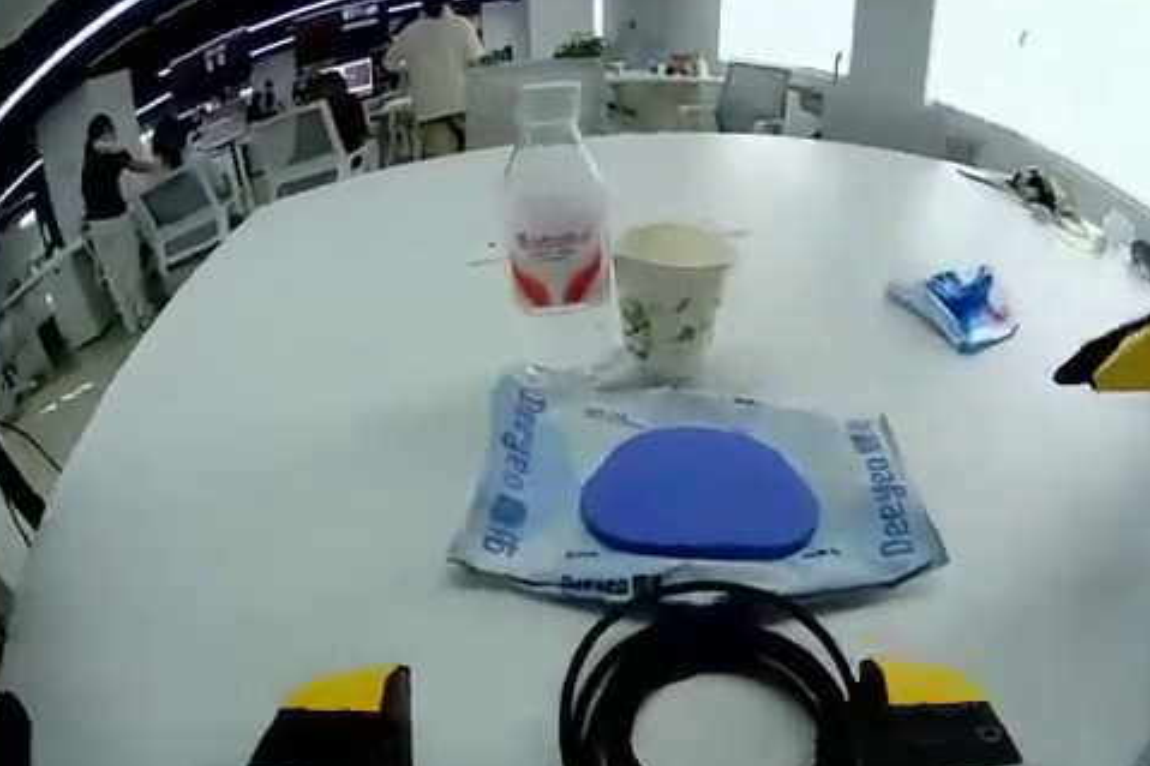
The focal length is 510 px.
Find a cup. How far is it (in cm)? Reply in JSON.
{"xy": [671, 298], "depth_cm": 26.7}
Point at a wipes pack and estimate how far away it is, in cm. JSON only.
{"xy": [697, 505], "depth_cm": 22.8}
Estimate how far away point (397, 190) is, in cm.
66.9
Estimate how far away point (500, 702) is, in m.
0.172
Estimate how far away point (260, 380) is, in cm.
31.6
